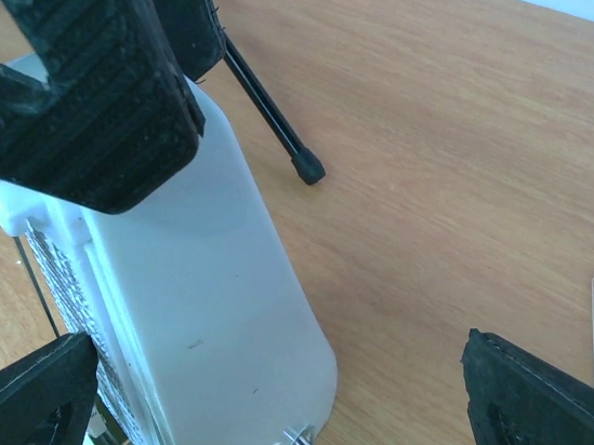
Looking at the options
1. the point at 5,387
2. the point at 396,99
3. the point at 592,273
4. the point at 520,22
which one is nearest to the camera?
the point at 5,387

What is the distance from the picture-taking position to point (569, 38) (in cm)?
46.6

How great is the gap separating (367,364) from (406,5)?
0.429 metres

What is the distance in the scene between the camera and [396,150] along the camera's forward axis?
13.53 inches

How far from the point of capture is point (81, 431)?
0.289 ft

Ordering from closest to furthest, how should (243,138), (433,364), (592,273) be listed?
(433,364)
(592,273)
(243,138)

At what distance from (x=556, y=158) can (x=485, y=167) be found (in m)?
0.064

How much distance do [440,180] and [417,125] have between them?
0.209 ft

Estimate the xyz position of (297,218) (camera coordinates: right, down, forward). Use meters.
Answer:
(0.000, -0.003, 0.297)

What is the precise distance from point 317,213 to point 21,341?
197 millimetres

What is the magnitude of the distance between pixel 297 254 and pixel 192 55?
20.2 cm

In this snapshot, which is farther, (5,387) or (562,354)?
(562,354)

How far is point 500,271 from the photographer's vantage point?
280mm

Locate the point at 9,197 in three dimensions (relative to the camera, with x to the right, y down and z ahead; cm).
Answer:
(-4.1, -0.4, 5.8)

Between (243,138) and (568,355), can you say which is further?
(243,138)

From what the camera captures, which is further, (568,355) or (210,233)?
(568,355)

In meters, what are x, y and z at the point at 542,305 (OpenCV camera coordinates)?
(0.150, 0.050, 0.267)

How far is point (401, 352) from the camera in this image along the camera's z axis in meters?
0.244

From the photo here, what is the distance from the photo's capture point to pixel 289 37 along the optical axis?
440 mm

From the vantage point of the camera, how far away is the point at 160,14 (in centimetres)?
8.2

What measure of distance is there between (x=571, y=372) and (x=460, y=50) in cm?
32.7

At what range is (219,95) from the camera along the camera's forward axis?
37.4cm

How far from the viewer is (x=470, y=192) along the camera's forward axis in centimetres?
32.0
